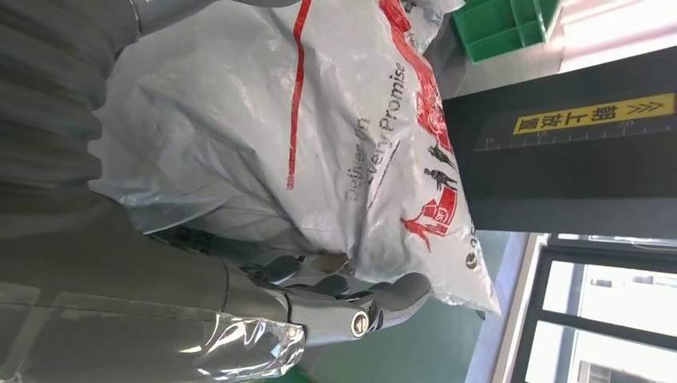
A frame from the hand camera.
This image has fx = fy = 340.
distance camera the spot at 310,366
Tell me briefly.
Somewhere near 29.6 cm.

